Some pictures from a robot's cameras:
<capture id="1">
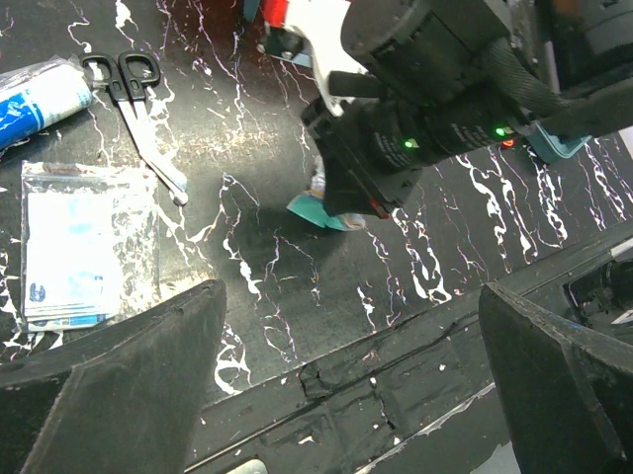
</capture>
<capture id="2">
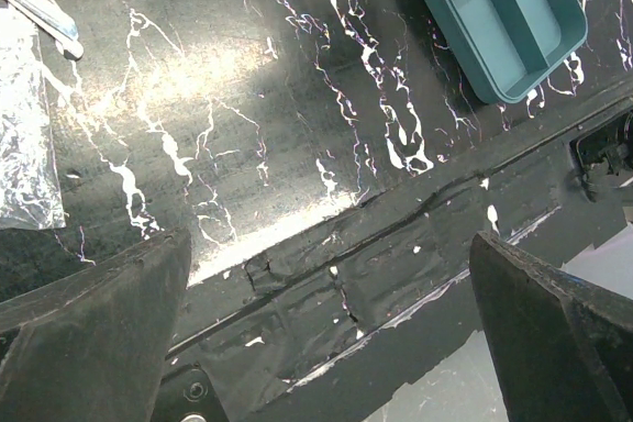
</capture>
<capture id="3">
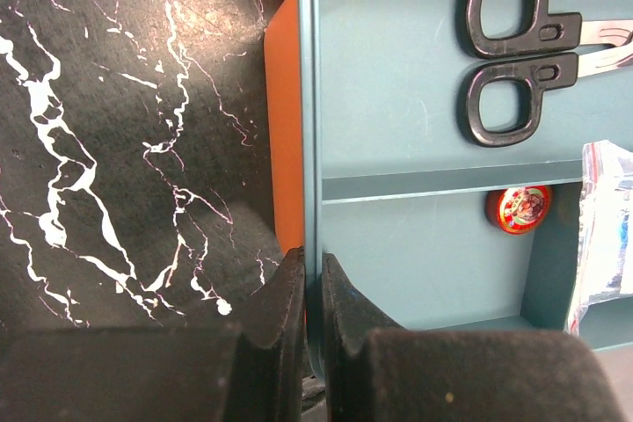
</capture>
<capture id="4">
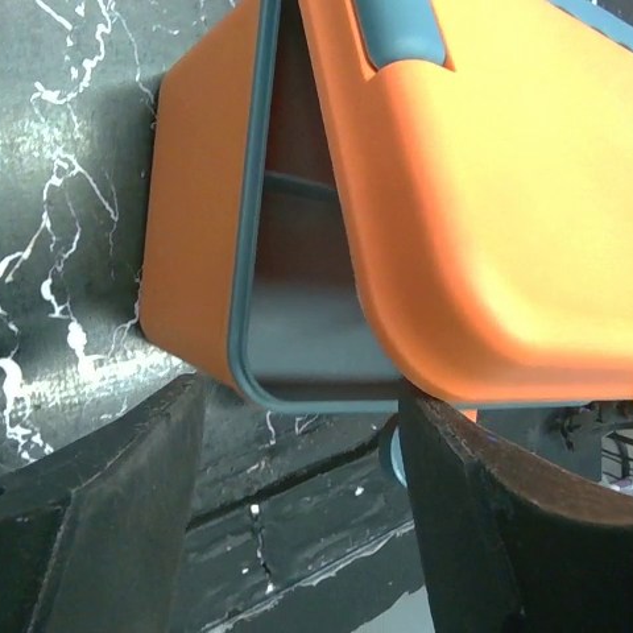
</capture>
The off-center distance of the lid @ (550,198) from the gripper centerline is 6.0 cm right.
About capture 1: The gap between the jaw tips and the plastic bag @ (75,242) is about 24.7 cm.
